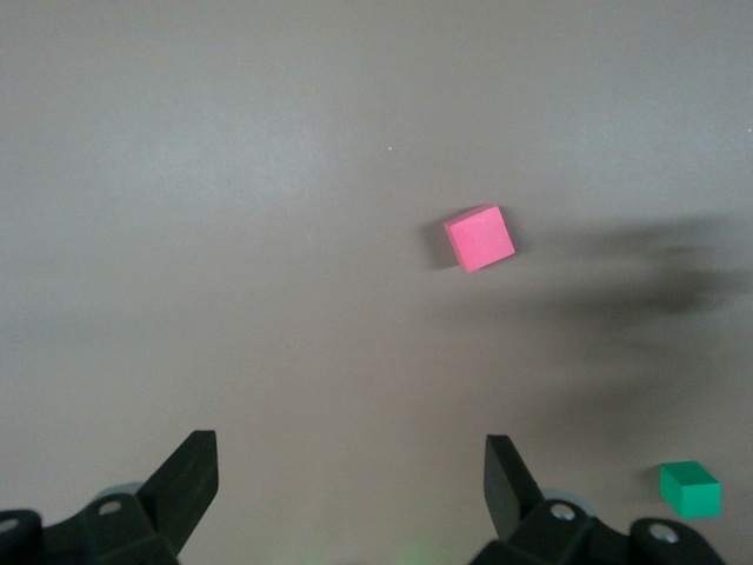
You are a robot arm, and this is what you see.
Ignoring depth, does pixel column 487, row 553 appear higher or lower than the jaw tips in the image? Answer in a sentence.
In the image, pixel column 487, row 553 appears lower than the jaw tips.
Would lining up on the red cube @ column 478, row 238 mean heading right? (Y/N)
Y
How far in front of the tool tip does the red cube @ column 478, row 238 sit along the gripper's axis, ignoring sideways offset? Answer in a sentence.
The red cube @ column 478, row 238 lies ahead of the gripper tips, along the gripper axis, by 370 mm.
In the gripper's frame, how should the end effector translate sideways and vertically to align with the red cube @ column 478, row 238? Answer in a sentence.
The alignment correction needed for the red cube @ column 478, row 238 in gripper coordinates is 122 mm right and 87 mm up.
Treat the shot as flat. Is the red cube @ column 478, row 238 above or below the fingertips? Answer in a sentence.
In the shot, the red cube @ column 478, row 238 is above the fingertips.
